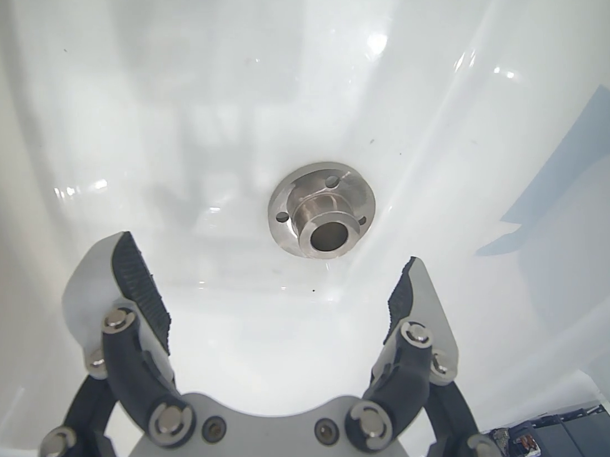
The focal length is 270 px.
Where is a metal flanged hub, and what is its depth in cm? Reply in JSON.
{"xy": [320, 214], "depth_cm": 12.3}
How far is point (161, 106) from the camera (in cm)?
10.7
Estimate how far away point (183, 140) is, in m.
0.12
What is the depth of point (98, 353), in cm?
7.9
